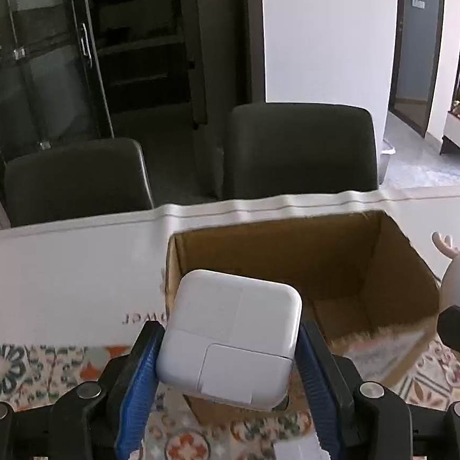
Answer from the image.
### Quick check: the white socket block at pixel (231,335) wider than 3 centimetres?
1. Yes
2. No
1

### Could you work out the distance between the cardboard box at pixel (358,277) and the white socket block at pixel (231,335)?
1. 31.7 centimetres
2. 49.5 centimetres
1

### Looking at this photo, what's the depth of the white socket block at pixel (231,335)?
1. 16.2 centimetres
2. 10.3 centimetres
2

